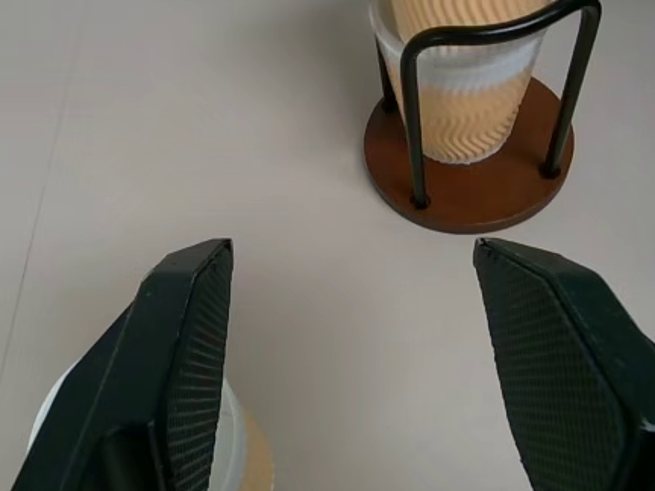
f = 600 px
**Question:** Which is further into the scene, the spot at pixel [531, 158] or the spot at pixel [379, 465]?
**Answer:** That would be the spot at pixel [531, 158].

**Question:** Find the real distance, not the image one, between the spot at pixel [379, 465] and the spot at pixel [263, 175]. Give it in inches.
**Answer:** Roughly 6.2 inches.

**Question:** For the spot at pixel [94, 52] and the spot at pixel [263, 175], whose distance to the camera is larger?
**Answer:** The spot at pixel [94, 52] is the more distant one.

